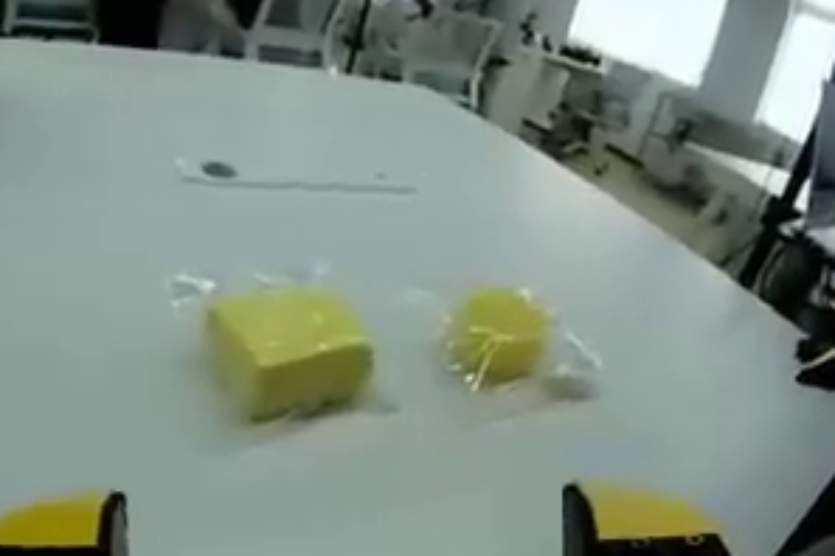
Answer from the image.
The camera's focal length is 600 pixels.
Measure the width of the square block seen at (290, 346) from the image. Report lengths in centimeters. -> About 9.8 centimeters across.
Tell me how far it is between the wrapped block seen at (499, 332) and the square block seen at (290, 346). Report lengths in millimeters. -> Roughly 166 millimeters in a straight line.
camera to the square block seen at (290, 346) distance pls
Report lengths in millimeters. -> It's 342 millimeters away.
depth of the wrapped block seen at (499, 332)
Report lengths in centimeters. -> I'd estimate 42.4 centimeters.
